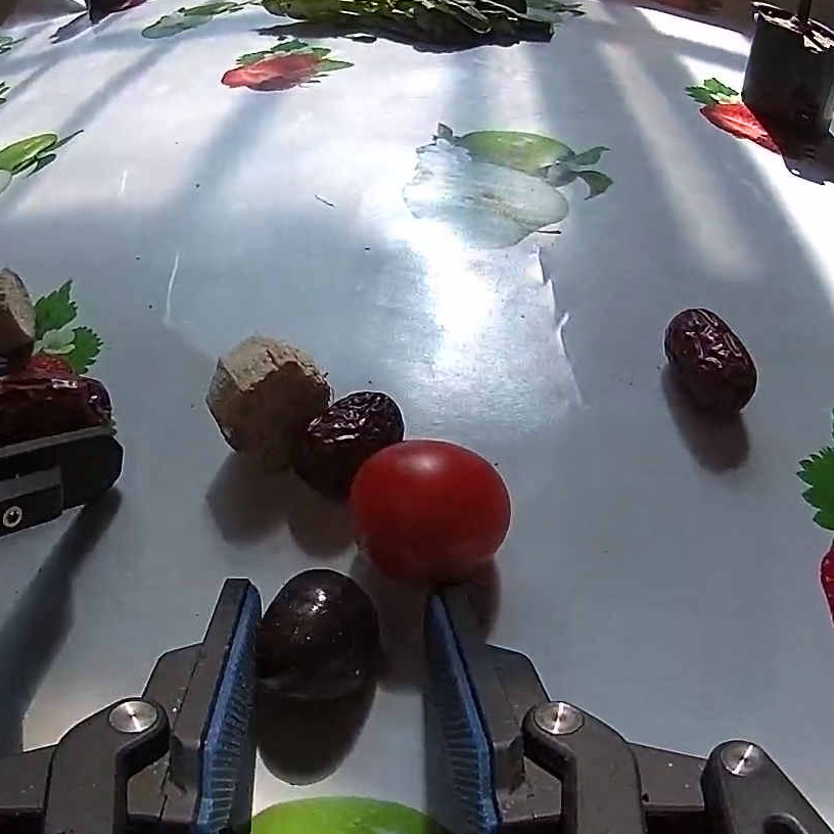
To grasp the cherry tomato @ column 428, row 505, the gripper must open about 3 cm.
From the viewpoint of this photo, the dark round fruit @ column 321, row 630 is 11 cm away.
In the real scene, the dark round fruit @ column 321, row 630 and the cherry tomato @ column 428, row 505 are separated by 3 cm, point to point.
